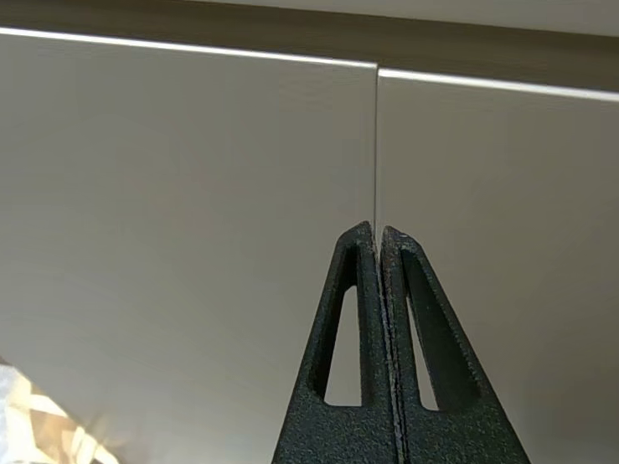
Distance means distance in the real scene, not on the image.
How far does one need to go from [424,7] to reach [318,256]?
0.576ft

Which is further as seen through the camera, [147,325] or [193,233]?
[147,325]

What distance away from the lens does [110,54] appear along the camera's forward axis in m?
0.28

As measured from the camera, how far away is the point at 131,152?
0.33 metres

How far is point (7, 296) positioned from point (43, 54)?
32.8cm

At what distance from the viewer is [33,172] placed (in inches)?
14.44

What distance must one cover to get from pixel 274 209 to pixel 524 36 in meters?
0.17

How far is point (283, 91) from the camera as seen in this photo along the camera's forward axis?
263mm

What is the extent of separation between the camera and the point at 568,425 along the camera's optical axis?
0.42 m

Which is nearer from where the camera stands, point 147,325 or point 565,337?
point 565,337

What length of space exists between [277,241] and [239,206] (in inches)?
1.36

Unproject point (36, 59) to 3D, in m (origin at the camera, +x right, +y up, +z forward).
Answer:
(-0.141, 0.089, 0.292)

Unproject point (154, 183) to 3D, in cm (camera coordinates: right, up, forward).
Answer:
(-9.5, 2.9, 34.0)

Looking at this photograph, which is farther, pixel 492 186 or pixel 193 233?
pixel 193 233

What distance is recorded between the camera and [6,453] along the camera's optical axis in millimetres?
970

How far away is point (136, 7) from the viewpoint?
0.858 ft

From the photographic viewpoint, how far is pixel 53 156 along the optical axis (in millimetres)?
347

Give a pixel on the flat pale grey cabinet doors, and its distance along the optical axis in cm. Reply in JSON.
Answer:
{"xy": [132, 244], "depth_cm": 39.9}
